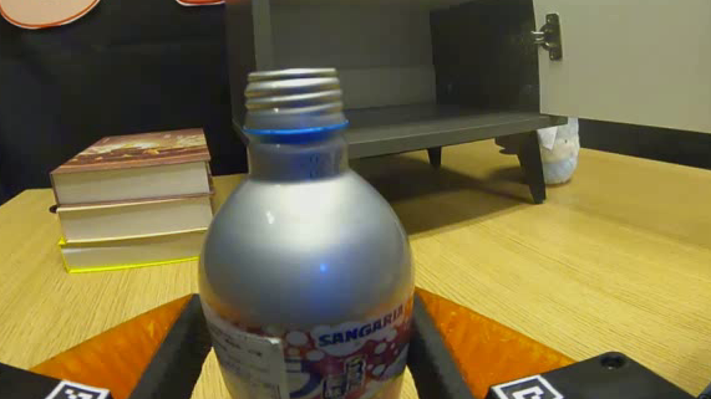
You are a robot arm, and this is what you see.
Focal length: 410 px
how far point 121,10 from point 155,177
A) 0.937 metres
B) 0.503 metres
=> B
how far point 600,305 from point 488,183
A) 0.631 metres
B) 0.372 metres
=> B
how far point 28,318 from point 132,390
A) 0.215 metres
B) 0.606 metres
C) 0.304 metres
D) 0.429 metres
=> C
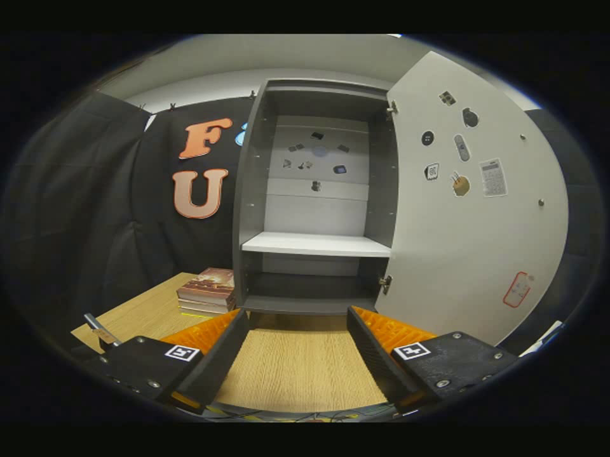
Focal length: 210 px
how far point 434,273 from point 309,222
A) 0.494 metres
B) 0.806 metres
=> A
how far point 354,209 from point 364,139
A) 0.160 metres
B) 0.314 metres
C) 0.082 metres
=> B
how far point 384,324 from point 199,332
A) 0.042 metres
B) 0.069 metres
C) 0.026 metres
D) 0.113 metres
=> D
